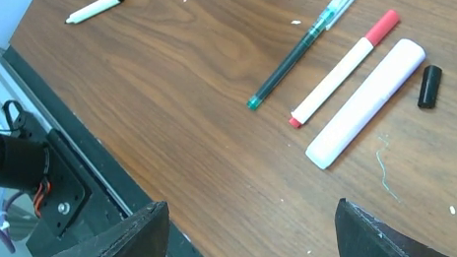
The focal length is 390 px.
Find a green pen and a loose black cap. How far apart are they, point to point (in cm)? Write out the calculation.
Green pen: pixel (304, 43), depth ≈ 34.7 cm
Loose black cap: pixel (431, 86), depth ≈ 28.4 cm
Offset across the image ≈ 9.9 cm
Depth offset = 34.7 - 28.4 = 6.3 cm
Straight-line distance = sqrt(offset across the image^2 + depth offset^2) = sqrt(9.9^2 + 6.3^2) = 11.7 cm
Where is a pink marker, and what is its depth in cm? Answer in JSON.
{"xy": [343, 70], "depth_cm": 32.1}
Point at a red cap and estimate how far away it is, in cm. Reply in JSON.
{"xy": [383, 27], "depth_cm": 31.1}
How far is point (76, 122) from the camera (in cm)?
49.5
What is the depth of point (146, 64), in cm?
45.1
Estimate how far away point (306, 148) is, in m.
0.332
